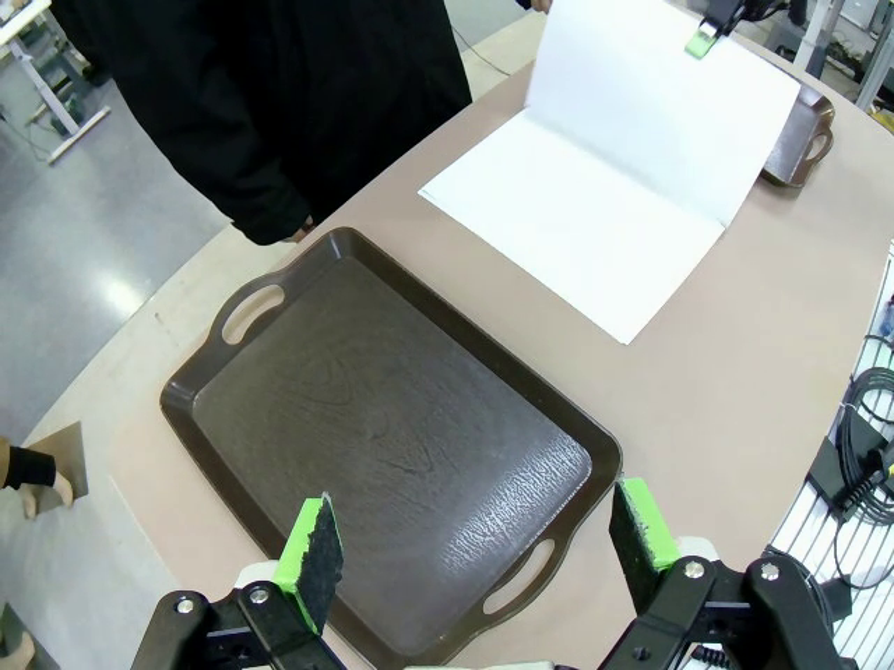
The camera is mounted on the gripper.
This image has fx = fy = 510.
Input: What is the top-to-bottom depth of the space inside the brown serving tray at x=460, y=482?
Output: 0.02 metres
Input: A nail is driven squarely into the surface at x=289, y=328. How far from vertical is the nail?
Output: 1°
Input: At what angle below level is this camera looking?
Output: 65°
